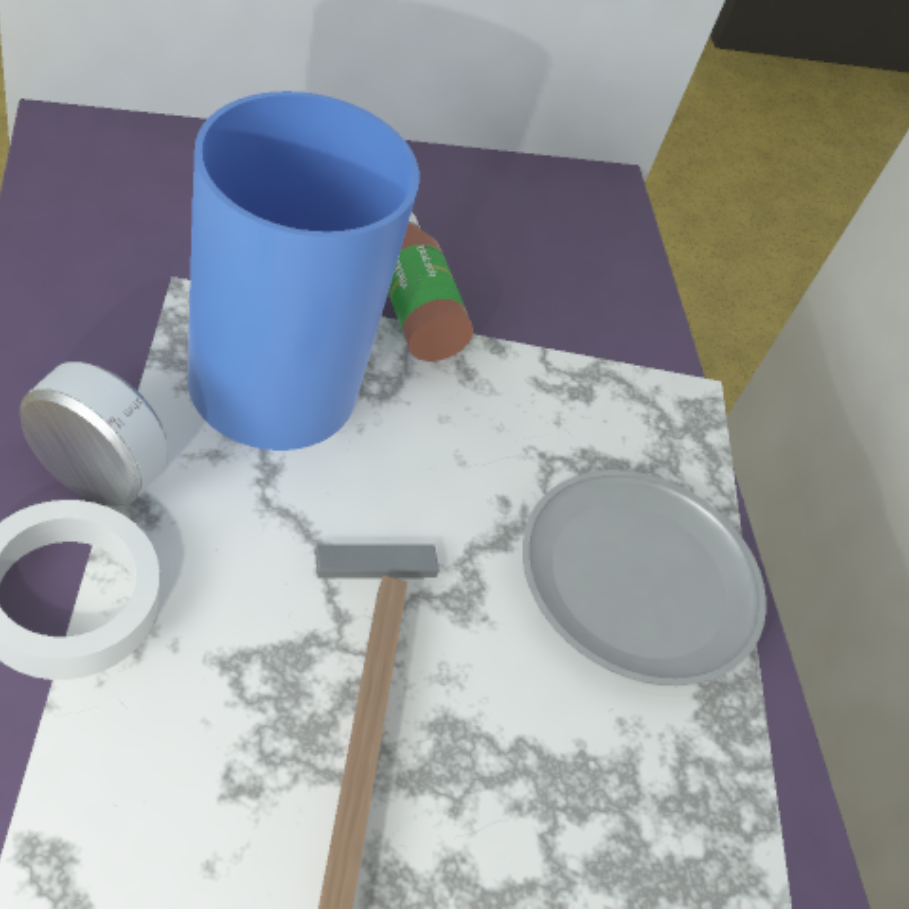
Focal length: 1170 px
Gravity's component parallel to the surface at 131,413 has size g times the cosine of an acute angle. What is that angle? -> about 55 deg
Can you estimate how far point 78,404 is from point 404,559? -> about 21.0 cm
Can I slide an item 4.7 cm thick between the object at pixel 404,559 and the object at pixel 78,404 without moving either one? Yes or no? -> yes
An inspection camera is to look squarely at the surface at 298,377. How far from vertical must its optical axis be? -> about 88 deg
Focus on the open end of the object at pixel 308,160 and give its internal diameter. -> about 11.5 cm
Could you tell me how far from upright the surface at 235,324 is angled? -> about 2 deg
